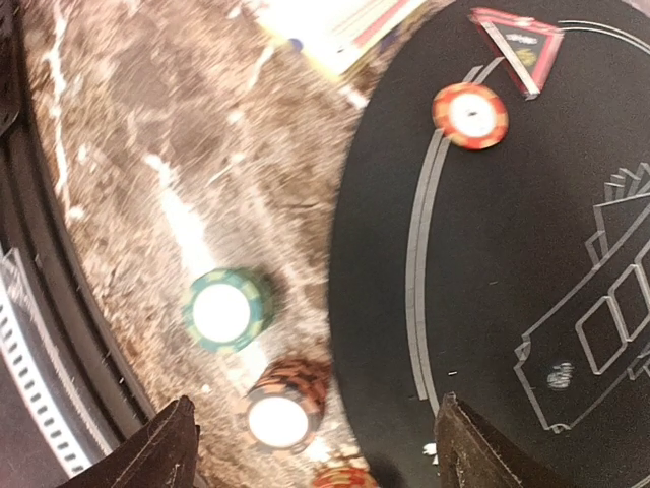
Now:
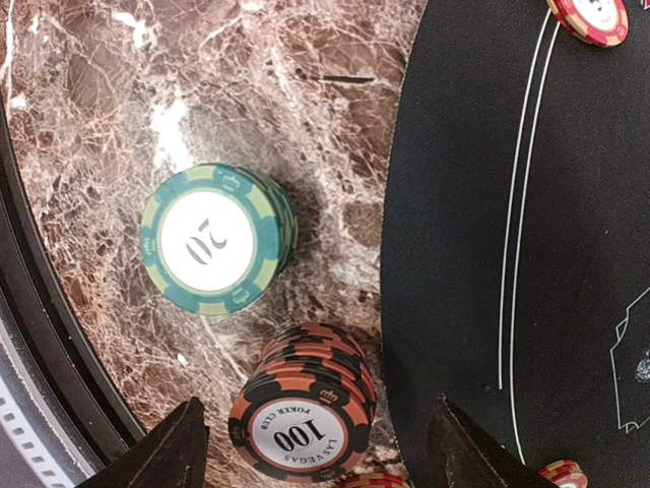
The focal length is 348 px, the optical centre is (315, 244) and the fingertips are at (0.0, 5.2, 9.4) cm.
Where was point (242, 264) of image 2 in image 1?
[243, 325]
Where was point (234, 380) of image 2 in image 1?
[240, 400]
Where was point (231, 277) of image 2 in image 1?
[236, 332]
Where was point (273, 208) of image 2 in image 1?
[258, 292]
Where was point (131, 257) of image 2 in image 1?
[170, 323]
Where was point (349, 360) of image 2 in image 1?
[306, 377]
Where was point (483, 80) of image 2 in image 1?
[389, 194]
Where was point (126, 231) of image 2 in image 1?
[166, 306]
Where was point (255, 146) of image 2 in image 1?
[245, 253]
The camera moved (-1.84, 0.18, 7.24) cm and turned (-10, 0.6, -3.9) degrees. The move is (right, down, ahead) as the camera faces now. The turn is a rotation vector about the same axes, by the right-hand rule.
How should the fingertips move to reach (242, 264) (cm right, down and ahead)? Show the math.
Match in image 1: (243, 325)
Lens distortion: small
With the camera's turn undone = (243, 325) rotated by (10, -0.6, 3.9) degrees = (238, 258)
Disparity in y = 258 - 264 = -6 px, too small to triangulate
Depth ≈ 8.7 cm
Right of the camera = (x - centre x) × depth / focal length = (242 - 315) × 8.7 / 348 = -1.8 cm
Down from the camera = (y - centre y) × depth / focal length = (264 - 244) × 8.7 / 348 = 0.5 cm
From the fingertips = (right, down, depth) - fingertips = (-1.8, 0.5, 8.7) - (0.0, 5.2, 9.4) = (-1.8, -4.7, -0.7) cm
Between the fingers? no
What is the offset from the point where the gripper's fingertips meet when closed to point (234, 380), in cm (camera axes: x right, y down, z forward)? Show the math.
Match in image 1: (240, 400)
Lens distortion: too large to triangulate
Depth ≈ 12.5 cm
Right of the camera ≈ -3.2 cm
Down from the camera ≈ 5.2 cm
From the fingertips = (right, down, depth) - fingertips = (-3.2, 5.2, 12.5) - (0.0, 5.2, 9.4) = (-3.2, 0.0, 3.1) cm
Between the fingers? no
